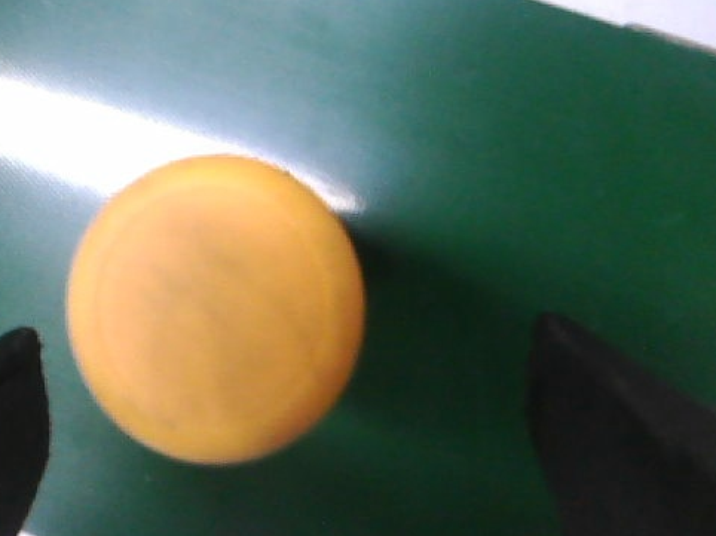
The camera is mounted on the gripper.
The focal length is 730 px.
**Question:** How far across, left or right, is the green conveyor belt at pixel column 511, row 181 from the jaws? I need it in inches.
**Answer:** Should be 1.9in to the right.

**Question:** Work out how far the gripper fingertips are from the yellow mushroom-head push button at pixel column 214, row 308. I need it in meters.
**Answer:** That's about 0.022m.

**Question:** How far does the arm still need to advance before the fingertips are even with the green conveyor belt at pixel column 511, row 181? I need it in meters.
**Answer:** 0.051m from the fingertips.

